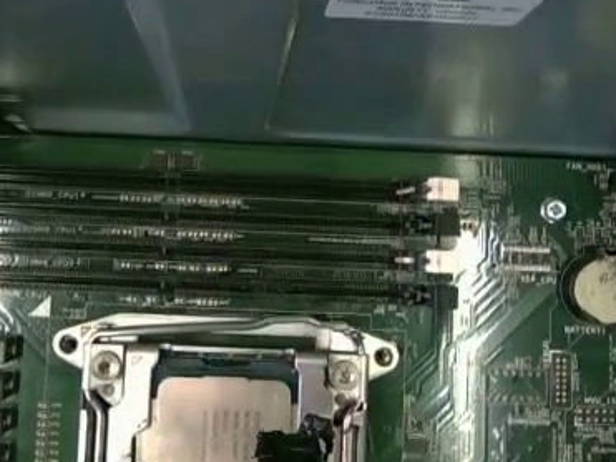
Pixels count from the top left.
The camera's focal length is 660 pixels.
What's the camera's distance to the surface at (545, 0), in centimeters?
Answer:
9.5 cm
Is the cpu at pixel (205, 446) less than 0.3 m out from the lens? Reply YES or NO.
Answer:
YES
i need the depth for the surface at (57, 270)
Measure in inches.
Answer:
7.6 in
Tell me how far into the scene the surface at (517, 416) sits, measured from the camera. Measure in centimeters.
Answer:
20.9 cm
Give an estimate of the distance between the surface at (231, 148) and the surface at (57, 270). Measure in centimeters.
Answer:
6.4 cm
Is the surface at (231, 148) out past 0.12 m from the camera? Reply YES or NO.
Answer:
YES
